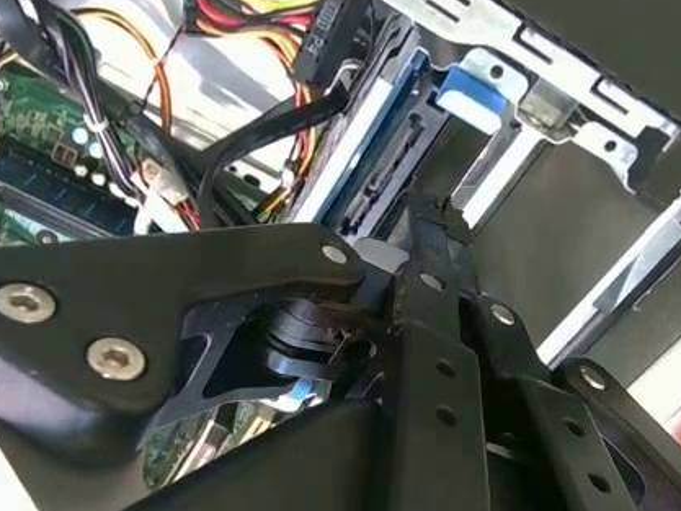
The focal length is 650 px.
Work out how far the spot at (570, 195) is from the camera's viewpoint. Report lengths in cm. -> approx. 26.2 centimetres
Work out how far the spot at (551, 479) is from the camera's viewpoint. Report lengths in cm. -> approx. 8.1 centimetres
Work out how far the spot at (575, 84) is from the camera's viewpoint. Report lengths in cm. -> approx. 14.6 centimetres
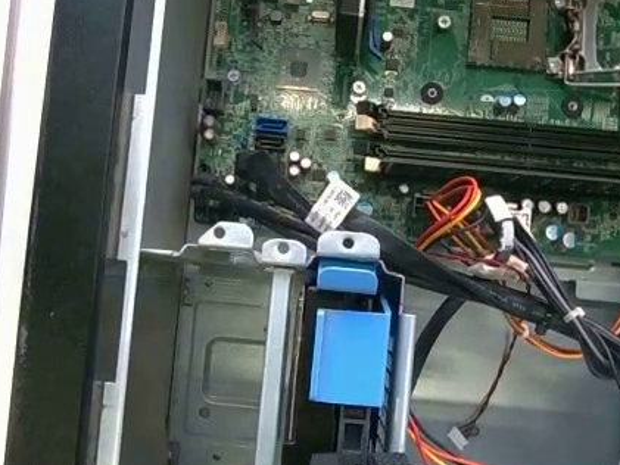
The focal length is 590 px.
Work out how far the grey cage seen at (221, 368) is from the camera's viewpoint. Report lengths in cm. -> approx. 31.5 centimetres
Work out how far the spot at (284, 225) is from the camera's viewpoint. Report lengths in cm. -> approx. 24.6 centimetres
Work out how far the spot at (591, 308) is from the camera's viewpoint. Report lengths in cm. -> approx. 31.0 centimetres
